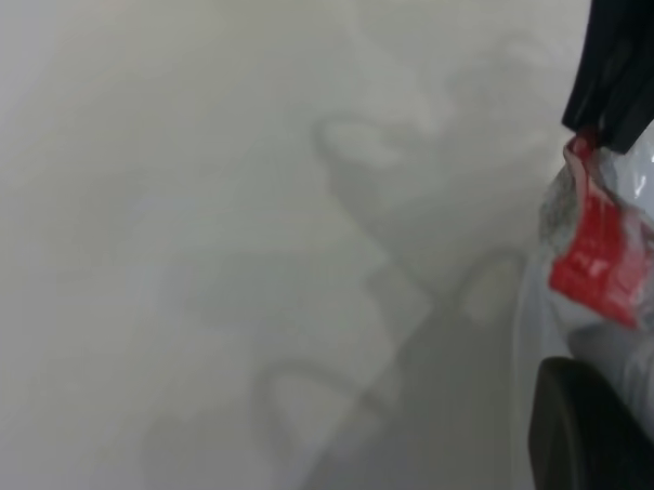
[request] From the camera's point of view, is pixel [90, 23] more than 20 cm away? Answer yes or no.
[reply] Yes
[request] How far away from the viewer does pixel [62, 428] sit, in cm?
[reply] Estimated at 20.8 cm.
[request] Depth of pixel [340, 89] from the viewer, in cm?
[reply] I'd say 34.0 cm.
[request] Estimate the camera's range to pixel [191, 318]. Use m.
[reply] It's roughly 0.240 m from the lens.
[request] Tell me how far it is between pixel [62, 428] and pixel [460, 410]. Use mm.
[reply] Somewhere around 134 mm.
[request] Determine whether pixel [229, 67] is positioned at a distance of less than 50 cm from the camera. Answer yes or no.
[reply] Yes
